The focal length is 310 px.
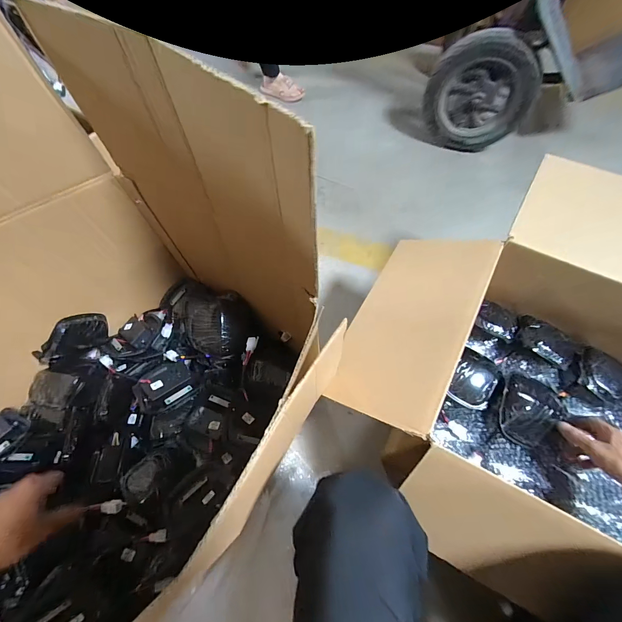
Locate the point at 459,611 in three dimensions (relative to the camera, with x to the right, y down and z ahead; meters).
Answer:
(0.287, 0.581, 0.594)

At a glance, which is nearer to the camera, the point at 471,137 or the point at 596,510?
the point at 596,510

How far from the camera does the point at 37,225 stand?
540mm

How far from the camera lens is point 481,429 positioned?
23.56 inches

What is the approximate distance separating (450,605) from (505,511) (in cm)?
34.7

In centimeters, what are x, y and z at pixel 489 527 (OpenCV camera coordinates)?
(26.2, 31.9, 45.2)

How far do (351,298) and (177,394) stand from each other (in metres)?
0.590

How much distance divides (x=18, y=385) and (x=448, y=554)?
2.975 ft

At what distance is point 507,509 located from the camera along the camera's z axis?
426 mm

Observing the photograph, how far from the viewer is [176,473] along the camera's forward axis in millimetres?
585

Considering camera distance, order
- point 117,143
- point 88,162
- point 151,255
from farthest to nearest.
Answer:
point 151,255 > point 88,162 > point 117,143

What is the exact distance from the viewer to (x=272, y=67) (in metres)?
1.494

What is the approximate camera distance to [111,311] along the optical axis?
750 mm

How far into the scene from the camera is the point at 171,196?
1.686 feet

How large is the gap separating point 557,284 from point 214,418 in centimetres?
74.2

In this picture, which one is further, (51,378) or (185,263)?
(185,263)

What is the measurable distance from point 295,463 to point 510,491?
47.5cm

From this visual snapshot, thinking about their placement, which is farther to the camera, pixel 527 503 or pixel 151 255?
pixel 151 255

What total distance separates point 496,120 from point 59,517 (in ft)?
5.543

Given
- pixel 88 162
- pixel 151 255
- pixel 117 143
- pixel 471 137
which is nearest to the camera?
pixel 117 143

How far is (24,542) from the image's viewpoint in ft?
1.159

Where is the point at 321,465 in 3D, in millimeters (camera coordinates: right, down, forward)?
(25, 389, 771)

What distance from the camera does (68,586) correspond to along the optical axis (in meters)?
0.502
